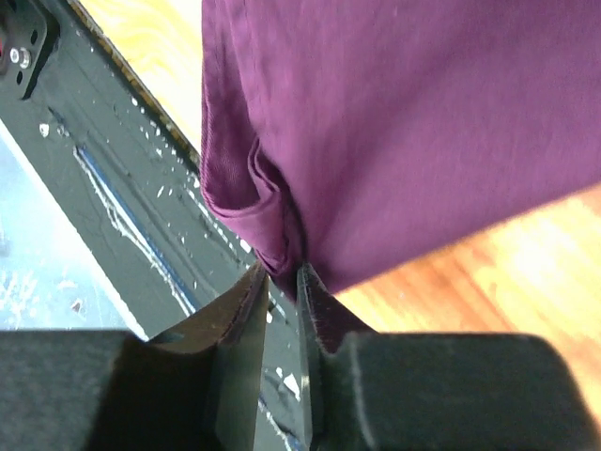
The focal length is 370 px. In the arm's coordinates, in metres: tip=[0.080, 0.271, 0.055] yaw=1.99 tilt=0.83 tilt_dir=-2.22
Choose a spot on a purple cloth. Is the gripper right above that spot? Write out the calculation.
Purple cloth: at (377, 131)
Going straight down, the gripper lands at: (295, 264)
Offset right in the image ≈ 0.027 m
Offset up in the image ≈ 0.057 m
Image right, in the arm's axes = (cos(yaw), sin(yaw)) = (cos(1.99), sin(1.99)) = (-0.407, 0.913)
Image up, in the arm's axes = (-sin(yaw), cos(yaw)) = (-0.913, -0.407)
Move = offset right × image right + offset up × image up = 0.027 × (-0.407, 0.913) + 0.057 × (-0.913, -0.407) = (-0.063, 0.001) m
Target = tip + move = (0.080, 0.271) + (-0.063, 0.001) = (0.017, 0.272) m
Length of the move = √((-0.063)² + 0.001²) = 0.063 m
Lined up (within 0.02 m)? 0.063 ≥ 0.02, so no
